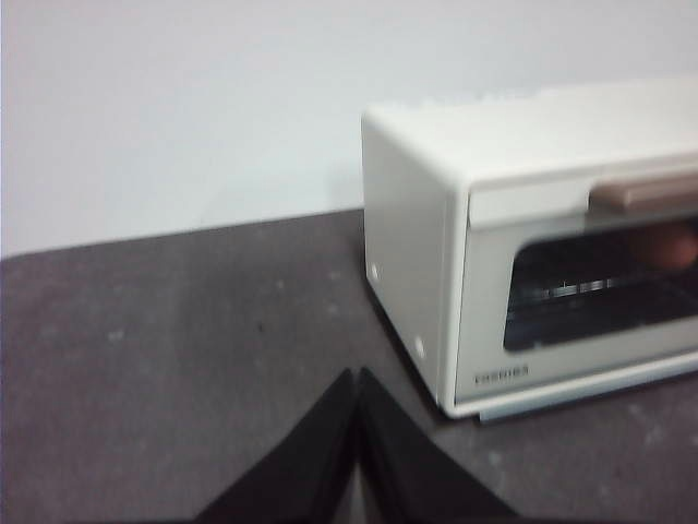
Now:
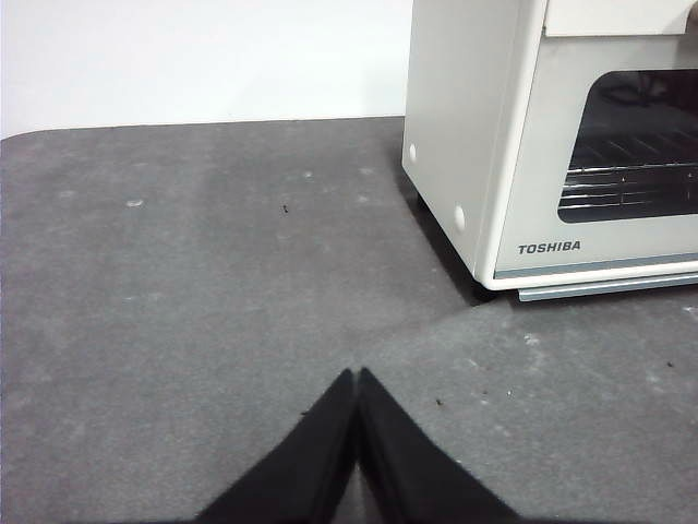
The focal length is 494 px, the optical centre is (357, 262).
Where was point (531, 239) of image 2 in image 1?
[484, 370]
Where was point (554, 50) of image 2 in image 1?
[479, 234]
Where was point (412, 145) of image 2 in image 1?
[374, 266]
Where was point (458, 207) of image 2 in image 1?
[418, 339]
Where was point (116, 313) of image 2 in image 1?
[106, 470]
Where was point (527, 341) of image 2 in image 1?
[491, 461]
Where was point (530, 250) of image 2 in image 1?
[484, 379]
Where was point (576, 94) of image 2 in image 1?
[503, 263]
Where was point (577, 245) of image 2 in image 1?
[525, 369]
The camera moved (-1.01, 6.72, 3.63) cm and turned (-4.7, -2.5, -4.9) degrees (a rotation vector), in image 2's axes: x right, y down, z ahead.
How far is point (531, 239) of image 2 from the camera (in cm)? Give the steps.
Same point in image 1: (484, 370)
Lens distortion: small
With the camera's turn undone = (484, 370) rotated by (4.7, 2.5, 4.9) degrees = (497, 341)
Shift in y = 341 - 239 = 102 px
Pixels from centre = 341 - 262 = 79 px
Depth = (focal length · move down - pixels from centre · move ahead) / shift = (494 · 6.72 - 79 · 3.63) / 102 = (3319.68 - 286.77) / 102 = 3032.91 / 102 = 29.7 cm
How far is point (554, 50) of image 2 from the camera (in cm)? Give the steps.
Same point in image 1: (479, 234)
Lens distortion: small
With the camera's turn undone = (479, 234) rotated by (4.7, 2.5, 4.9) degrees = (507, 204)
Shift in y = 204 - 50 = 154 px
Pixels from centre = 204 - 262 = -58 px
Depth = (focal length · move down - pixels from centre · move ahead) / shift = (494 · 6.72 - (-58) · 3.63) / 154 = (3319.68 - (-210.54)) / 154 = 3530.22 / 154 = 22.9 cm
